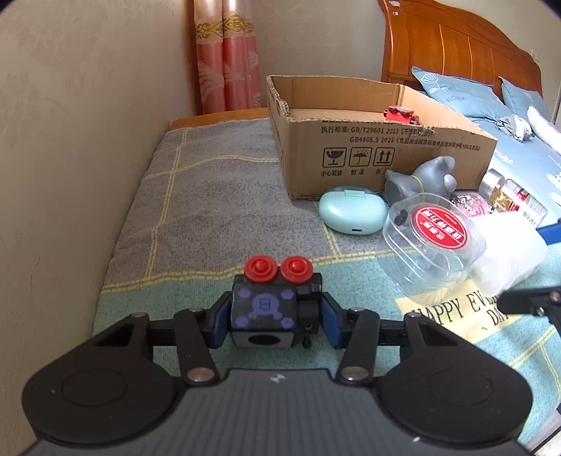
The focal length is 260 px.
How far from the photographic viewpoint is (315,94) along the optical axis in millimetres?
387

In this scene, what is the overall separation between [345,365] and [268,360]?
87mm

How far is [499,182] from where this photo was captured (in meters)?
0.218

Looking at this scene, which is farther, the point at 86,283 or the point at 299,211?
the point at 299,211

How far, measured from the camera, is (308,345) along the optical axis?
0.462 ft

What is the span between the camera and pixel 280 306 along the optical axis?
0.122 metres

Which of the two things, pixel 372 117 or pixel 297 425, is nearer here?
pixel 297 425

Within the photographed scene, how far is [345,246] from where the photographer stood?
20.1 centimetres

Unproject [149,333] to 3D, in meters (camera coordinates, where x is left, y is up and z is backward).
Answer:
(0.047, -0.036, -0.084)

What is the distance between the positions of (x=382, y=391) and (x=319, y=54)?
4.874 feet

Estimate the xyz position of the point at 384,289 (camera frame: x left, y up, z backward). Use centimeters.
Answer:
(-7.6, -3.8, -17.1)

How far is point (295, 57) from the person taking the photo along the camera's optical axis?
1.133m

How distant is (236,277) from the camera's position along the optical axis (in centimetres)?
13.7

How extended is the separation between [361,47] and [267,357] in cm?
154.3

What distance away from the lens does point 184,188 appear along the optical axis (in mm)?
254

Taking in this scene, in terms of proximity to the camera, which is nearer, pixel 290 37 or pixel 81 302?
pixel 81 302

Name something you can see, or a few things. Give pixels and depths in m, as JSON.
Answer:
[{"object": "beige wall", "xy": [87, 105], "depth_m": 0.158}, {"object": "open brown cardboard box", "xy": [350, 154], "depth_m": 0.208}, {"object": "wooden headboard", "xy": [455, 46], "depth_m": 0.948}, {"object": "blanket-covered bed", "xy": [210, 210], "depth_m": 0.229}]

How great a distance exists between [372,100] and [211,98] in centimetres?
45.2
